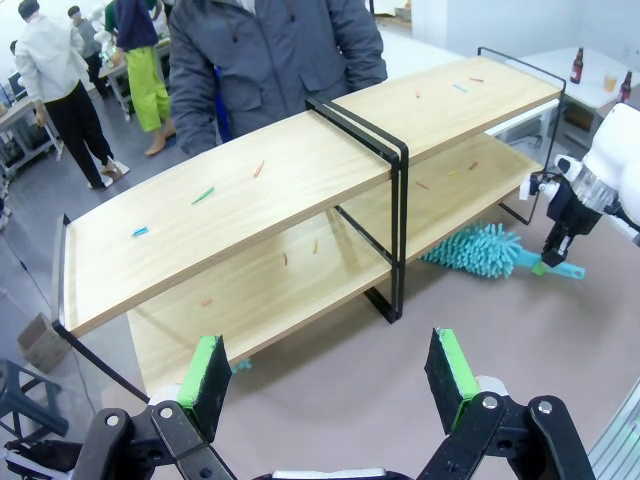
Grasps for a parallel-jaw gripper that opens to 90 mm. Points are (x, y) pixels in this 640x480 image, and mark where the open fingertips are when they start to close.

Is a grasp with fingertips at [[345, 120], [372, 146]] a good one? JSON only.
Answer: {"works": false, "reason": "too_narrow"}

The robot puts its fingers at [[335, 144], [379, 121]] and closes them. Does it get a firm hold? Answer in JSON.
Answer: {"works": true}

